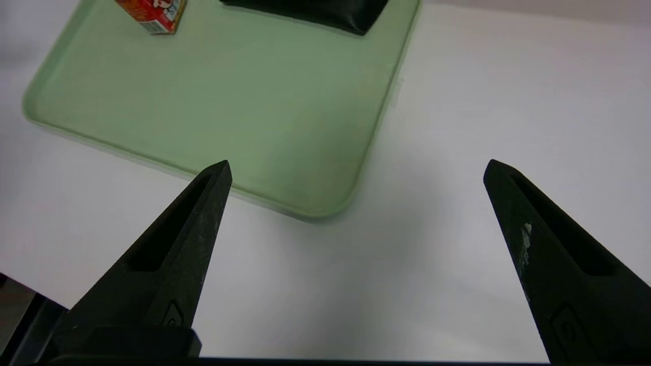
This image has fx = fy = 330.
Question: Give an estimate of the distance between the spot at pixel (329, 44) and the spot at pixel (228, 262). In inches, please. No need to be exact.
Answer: That's roughly 8 inches.

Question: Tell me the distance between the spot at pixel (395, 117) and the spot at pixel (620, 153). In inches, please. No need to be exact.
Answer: 6 inches or so.

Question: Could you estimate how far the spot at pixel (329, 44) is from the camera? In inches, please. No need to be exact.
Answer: 12 inches from the camera.

